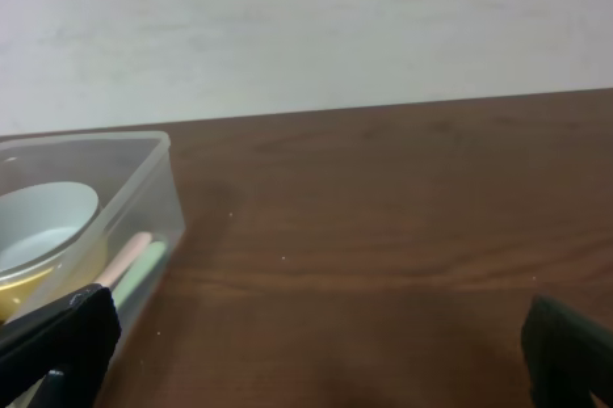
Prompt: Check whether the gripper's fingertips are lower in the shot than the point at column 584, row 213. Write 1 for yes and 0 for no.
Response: 1

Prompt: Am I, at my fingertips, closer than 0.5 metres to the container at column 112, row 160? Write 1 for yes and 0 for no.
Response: 1

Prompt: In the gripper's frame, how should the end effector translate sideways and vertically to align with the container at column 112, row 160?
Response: left: 0.186 metres and down: 0.082 metres

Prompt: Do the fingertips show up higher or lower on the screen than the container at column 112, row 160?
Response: lower

